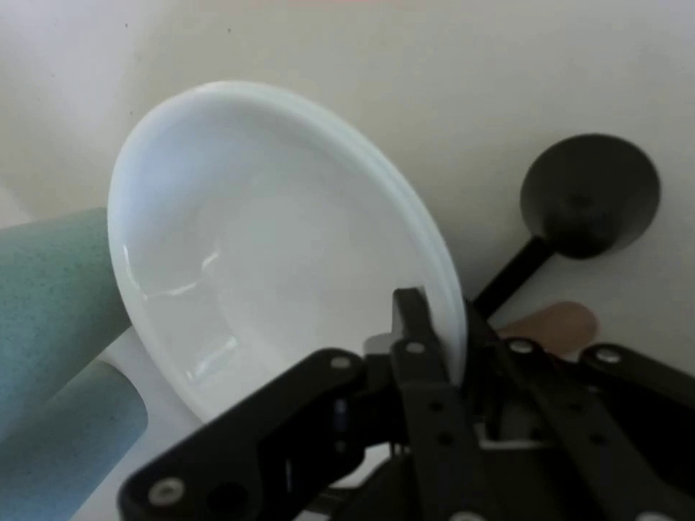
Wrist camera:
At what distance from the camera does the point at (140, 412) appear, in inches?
Roughly 11.7 inches.
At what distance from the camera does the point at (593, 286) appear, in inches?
Roughly 6.2 inches.
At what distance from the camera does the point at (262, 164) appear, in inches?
Roughly 6.9 inches.
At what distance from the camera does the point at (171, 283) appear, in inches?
Roughly 8.1 inches.
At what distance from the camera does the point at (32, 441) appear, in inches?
Roughly 9.5 inches.
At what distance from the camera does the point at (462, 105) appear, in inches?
Roughly 6.1 inches.
